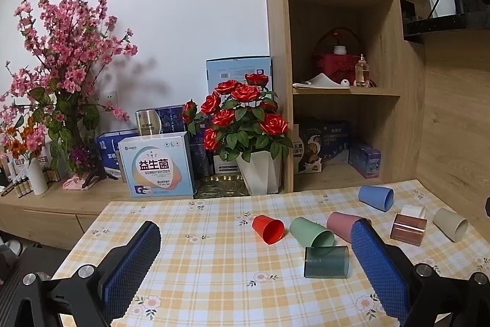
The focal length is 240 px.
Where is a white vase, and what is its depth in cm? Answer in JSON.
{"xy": [263, 171], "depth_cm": 78.8}
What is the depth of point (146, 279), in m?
0.441
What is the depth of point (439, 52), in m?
0.580
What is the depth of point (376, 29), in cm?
77.6
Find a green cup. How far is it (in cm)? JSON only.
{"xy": [310, 233], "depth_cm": 50.5}
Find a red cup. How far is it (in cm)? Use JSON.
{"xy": [269, 228], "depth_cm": 58.2}
